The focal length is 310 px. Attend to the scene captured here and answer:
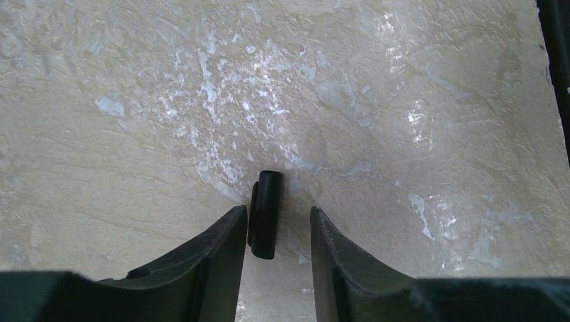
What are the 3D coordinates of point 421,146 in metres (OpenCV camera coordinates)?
(0.065, -0.007, 0.144)

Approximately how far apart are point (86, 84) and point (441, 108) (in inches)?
6.91

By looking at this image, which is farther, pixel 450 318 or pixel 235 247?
pixel 235 247

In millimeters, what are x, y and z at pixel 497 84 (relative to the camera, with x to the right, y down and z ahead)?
(98, -35, 137)

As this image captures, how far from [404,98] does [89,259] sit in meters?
0.18

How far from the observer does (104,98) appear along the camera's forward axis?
157 millimetres

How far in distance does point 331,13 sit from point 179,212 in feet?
0.40

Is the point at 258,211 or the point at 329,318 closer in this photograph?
the point at 329,318

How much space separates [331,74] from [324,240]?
0.266 feet

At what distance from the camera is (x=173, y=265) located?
0.265ft

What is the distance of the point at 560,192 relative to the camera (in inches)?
5.48

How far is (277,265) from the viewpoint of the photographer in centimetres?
15.6

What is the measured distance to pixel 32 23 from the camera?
0.16 metres

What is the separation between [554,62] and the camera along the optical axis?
13.3cm

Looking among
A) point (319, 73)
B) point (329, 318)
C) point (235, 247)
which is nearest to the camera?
point (329, 318)

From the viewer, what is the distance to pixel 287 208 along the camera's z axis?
153mm

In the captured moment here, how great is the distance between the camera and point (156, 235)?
0.529 feet

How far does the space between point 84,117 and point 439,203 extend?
18.4 cm

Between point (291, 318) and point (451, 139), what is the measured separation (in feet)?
0.40

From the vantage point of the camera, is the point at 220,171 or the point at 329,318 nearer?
the point at 329,318

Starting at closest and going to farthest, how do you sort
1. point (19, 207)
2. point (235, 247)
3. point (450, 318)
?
point (450, 318)
point (235, 247)
point (19, 207)

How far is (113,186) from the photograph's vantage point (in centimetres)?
16.1

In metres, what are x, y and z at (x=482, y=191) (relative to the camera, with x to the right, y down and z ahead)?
(0.095, 0.015, 0.143)
